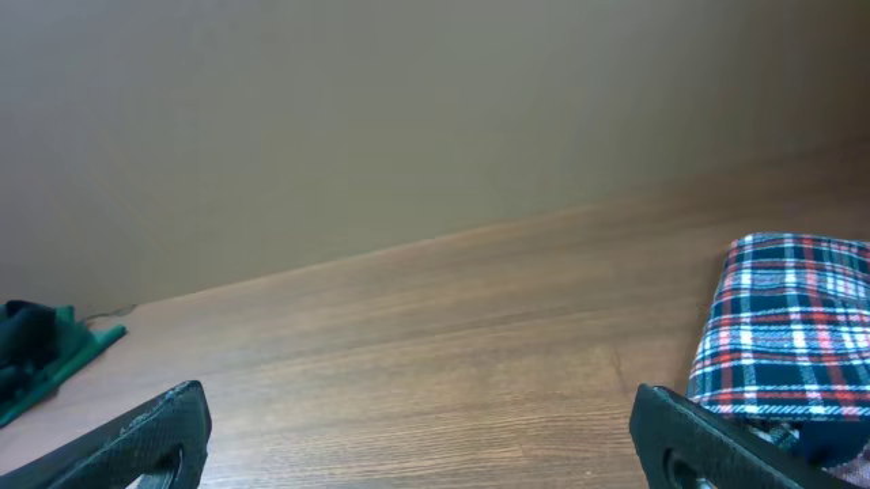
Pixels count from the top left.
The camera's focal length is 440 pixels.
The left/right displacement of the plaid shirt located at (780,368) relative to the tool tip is 0.20 m to the right.
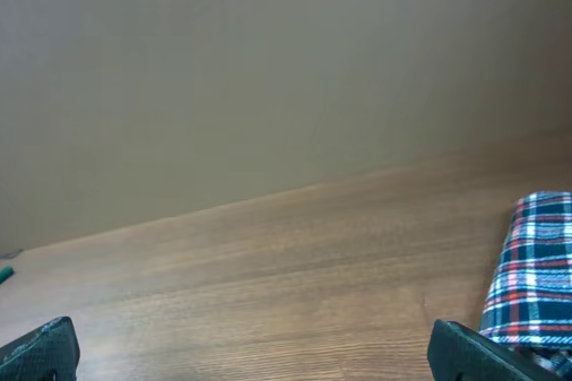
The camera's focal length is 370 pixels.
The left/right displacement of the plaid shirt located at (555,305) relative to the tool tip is 0.20 m to the right.
